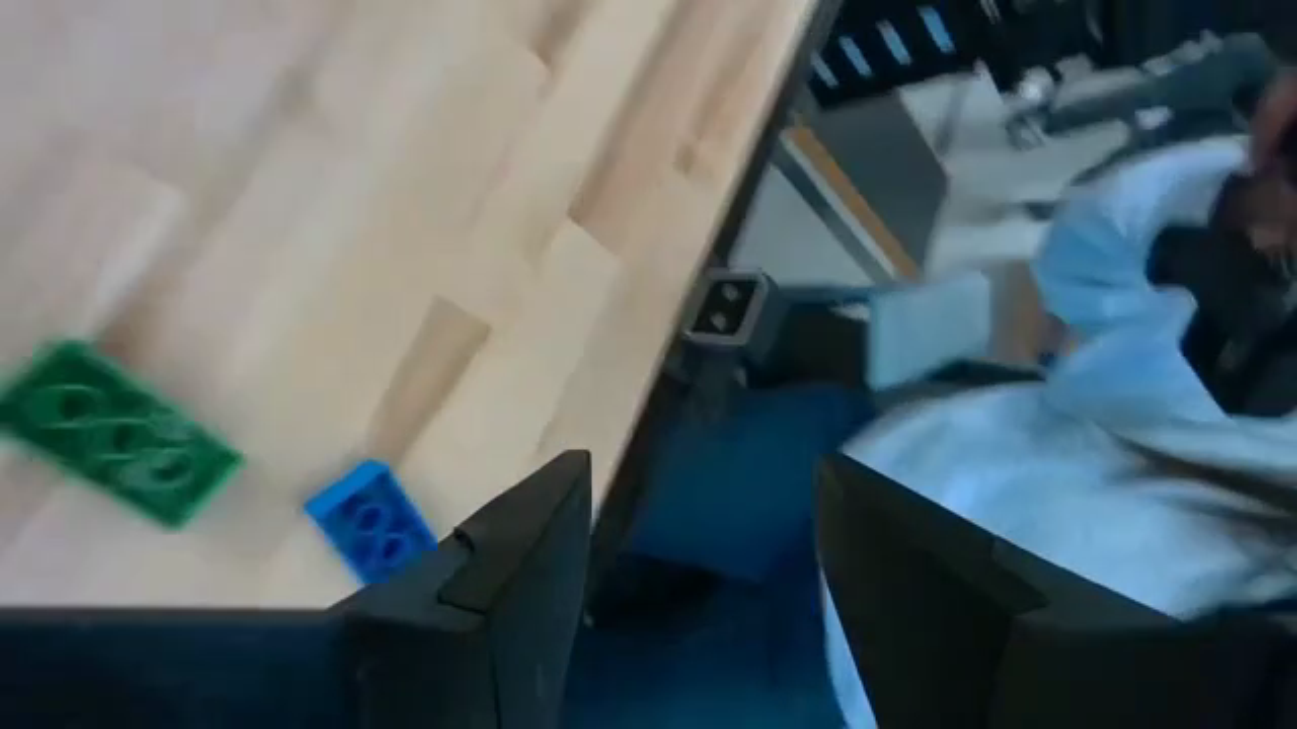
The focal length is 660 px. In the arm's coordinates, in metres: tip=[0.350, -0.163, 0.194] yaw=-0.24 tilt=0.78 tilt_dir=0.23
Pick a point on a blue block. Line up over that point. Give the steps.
Blue block: pixel (361, 509)
Spot straight below the gripper: (338, 408)
Gap right in the picture ~ 0.003 m
Gap up in the picture ~ -0.038 m
Picture right, in the arm's axes = (cos(yaw), sin(yaw)) = (cos(-0.24), sin(-0.24)) = (0.971, -0.238)
Picture up, in the arm's axes = (-sin(yaw), cos(yaw)) = (0.238, 0.971)
Move = gap right * picture right + gap up * picture up = 0.003 * (0.971, -0.238) + (-0.038) * (0.238, 0.971) = (-0.006, -0.038) m
Target = tip + move = (0.350, -0.163) + (-0.006, -0.038) = (0.344, -0.201) m
Distance to move = sqrt((-0.006)**2 + (-0.038)**2) = 0.038 m
Lined up before moving (within 0.02 m)? 0.038 >= 0.02, so no
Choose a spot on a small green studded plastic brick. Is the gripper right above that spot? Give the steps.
Small green studded plastic brick: pixel (84, 414)
Spot straight below the gripper: (338, 408)
Gap right in the picture ~ -0.079 m
Gap up in the picture ~ 0.004 m
Picture right, in the arm's axes = (cos(yaw), sin(yaw)) = (cos(-0.24), sin(-0.24)) = (0.971, -0.238)
Picture up, in the arm's axes = (-sin(yaw), cos(yaw)) = (0.238, 0.971)
Move = gap right * picture right + gap up * picture up = -0.079 * (0.971, -0.238) + 0.004 * (0.238, 0.971) = (-0.076, 0.023) m
Target = tip + move = (0.350, -0.163) + (-0.076, 0.023) = (0.274, -0.140) m
Distance to move = sqrt((-0.076)**2 + 0.023**2) = 0.079 m
Lined up (within 0.02 m)? 0.079 >= 0.02, so no
